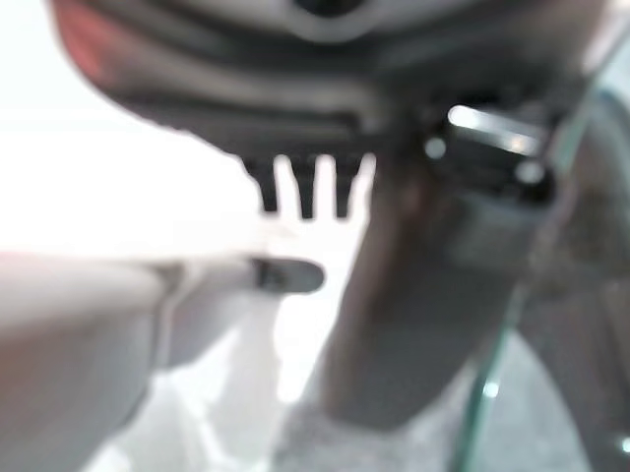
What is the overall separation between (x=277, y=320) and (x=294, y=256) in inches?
4.39

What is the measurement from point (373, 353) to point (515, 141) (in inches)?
2.62

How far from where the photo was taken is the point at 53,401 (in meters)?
0.090

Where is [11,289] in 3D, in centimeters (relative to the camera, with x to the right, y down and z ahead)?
(-9.1, 1.2, 8.3)

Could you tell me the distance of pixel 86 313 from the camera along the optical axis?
0.332 feet

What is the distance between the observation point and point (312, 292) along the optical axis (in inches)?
20.16

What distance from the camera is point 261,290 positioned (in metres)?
0.501

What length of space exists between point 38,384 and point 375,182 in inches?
4.35

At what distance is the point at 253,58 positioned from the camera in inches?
1.81

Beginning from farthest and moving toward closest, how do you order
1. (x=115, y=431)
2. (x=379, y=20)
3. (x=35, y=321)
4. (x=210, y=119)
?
(x=115, y=431) → (x=35, y=321) → (x=210, y=119) → (x=379, y=20)

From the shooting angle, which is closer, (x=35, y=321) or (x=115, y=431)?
(x=35, y=321)

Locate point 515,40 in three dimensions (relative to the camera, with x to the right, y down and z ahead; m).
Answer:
(0.026, -0.029, 0.041)

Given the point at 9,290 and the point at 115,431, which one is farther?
the point at 115,431

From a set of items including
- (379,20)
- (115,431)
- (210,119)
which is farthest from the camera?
(115,431)

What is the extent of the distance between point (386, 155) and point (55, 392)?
119mm

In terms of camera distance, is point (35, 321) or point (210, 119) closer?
point (210, 119)

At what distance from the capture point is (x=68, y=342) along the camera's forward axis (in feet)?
0.307

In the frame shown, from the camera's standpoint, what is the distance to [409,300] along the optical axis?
0.070 meters

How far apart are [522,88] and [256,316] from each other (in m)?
0.493

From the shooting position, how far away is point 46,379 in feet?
0.286

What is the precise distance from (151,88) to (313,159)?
0.111ft

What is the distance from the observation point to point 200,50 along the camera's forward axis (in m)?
0.046

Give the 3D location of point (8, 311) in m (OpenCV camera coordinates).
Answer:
(-0.087, 0.017, 0.079)
